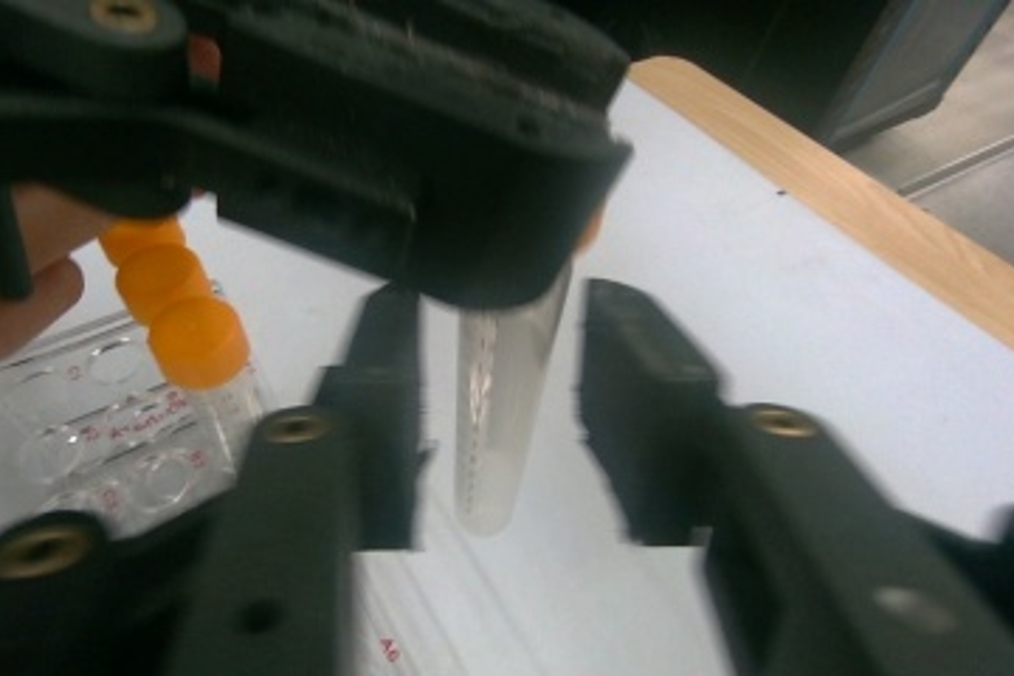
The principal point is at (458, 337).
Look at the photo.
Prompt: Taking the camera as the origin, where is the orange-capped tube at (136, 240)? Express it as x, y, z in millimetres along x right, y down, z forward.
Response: [-81, -25, 154]

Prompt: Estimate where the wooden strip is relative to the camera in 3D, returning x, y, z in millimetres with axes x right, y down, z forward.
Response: [326, -21, 363]

